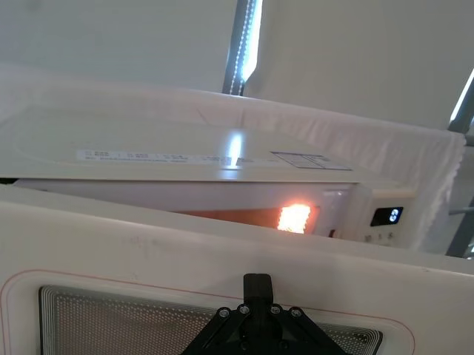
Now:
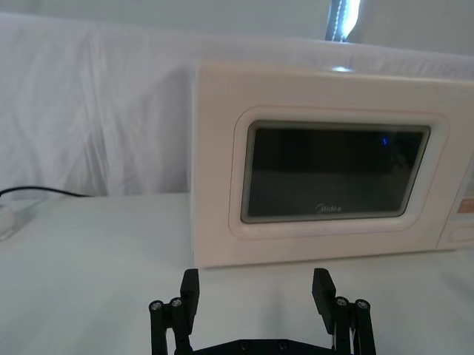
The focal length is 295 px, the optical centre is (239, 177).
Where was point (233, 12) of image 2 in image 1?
[116, 43]
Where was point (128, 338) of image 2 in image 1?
out of view
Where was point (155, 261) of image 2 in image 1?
out of view
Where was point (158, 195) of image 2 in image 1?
out of view
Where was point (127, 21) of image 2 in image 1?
out of view
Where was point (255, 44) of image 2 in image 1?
[130, 93]
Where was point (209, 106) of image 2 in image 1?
out of view
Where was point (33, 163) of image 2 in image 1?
out of view
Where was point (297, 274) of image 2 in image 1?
out of view
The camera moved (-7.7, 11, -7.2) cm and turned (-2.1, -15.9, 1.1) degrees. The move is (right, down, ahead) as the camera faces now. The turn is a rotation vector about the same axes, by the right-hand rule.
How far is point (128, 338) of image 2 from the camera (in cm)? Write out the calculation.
Match in image 1: out of view, so can't triangulate
Depth ~ 28.1 cm
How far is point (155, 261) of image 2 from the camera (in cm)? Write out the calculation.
Match in image 1: out of view, so can't triangulate
Depth ~ 38.9 cm
